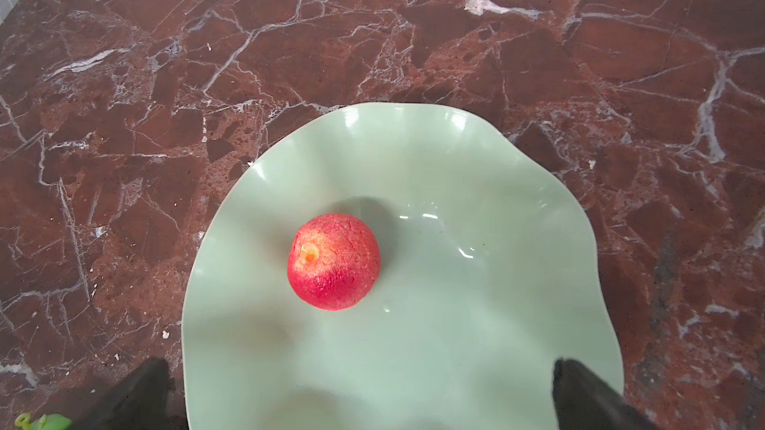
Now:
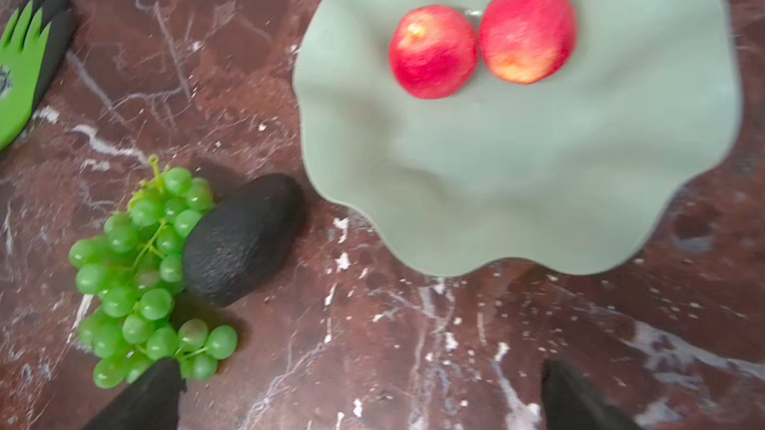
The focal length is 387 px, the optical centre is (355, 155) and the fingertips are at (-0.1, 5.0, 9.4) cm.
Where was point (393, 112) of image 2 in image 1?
[298, 319]
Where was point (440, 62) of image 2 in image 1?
[337, 282]
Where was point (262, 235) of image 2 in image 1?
out of view
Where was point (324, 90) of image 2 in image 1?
[213, 321]
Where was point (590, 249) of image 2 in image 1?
out of view
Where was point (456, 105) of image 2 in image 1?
[365, 308]
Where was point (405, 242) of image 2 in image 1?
out of view
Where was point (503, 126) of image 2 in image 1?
[414, 333]
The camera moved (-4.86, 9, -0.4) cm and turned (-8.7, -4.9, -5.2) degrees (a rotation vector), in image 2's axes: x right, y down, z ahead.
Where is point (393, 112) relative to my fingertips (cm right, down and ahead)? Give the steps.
Match in image 1: (298, 319)
Lens distortion: small, but non-square pixels can throw off triangulation
Estimated depth ≈ 27.9 cm
Right of the camera ≈ 2.7 cm
Down from the camera ≈ -2.9 cm
Offset = (right, down, depth) - fingertips = (2.7, -2.9, 27.9) - (-0.1, 5.0, 9.4) = (2.8, -7.9, 18.5) cm
Between the fingers? no
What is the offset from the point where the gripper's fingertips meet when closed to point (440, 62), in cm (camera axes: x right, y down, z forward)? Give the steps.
Match in image 1: (337, 282)
Lens distortion: small, but non-square pixels can throw off triangulation
Estimated depth ≈ 23.9 cm
Right of the camera ≈ 5.2 cm
Down from the camera ≈ -5.4 cm
Offset = (right, down, depth) - fingertips = (5.2, -5.4, 23.9) - (-0.1, 5.0, 9.4) = (5.3, -10.4, 14.5) cm
Between the fingers? no
